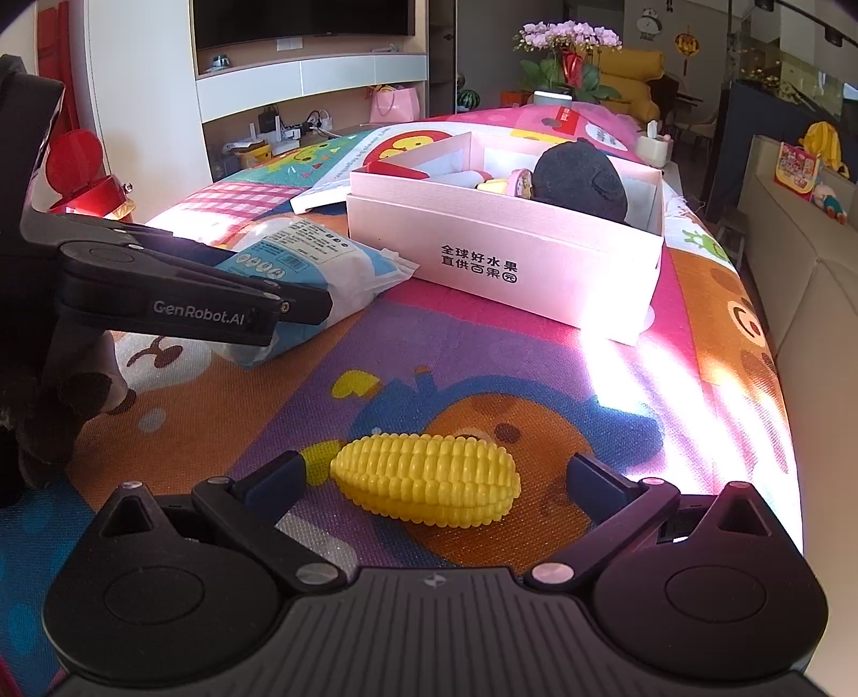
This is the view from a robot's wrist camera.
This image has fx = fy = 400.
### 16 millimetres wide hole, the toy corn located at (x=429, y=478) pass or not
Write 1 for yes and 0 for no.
0

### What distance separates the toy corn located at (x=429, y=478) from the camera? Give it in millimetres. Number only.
121

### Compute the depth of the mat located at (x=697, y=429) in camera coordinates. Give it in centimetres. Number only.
16.5

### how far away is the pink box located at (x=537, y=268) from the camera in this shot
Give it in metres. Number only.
0.211

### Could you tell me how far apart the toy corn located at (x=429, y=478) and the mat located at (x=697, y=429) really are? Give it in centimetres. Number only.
13.9

